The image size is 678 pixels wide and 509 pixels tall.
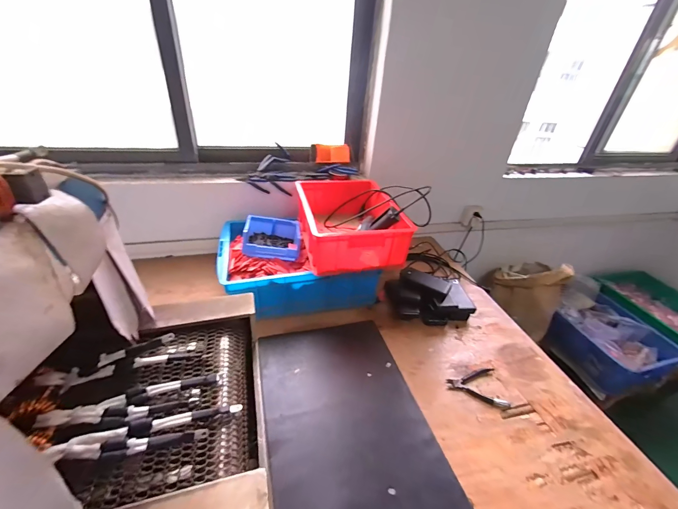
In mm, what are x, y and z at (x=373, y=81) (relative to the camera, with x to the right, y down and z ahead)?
(120, -600, 1054)

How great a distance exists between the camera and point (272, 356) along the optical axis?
81.5 centimetres

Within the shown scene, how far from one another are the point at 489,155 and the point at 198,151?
112.2cm

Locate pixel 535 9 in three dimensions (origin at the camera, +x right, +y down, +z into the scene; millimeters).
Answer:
(612, -763, 944)

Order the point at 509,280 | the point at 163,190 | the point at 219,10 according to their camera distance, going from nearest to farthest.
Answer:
the point at 219,10 < the point at 163,190 < the point at 509,280

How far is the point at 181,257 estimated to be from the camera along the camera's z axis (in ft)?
3.761

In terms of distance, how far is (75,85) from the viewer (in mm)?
1116

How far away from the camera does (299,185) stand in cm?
102.9

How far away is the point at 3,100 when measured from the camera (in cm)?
92.7

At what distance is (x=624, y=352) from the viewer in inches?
56.44

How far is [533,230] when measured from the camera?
6.906 feet

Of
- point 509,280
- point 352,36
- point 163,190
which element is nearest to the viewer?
point 352,36

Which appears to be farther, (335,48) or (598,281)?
(598,281)

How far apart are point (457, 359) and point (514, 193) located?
53.17 inches

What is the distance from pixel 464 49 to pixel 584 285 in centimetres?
144.5

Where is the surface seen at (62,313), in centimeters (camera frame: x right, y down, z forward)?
(-28.6, 6.1, 31.4)

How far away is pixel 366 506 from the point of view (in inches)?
22.40

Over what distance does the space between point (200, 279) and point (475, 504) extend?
102.1 cm

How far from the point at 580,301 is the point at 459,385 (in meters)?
1.319

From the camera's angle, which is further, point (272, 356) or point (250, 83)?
point (250, 83)

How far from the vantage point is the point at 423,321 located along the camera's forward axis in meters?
0.960

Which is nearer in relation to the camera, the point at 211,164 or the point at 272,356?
the point at 272,356

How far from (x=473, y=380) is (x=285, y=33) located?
1.211 m
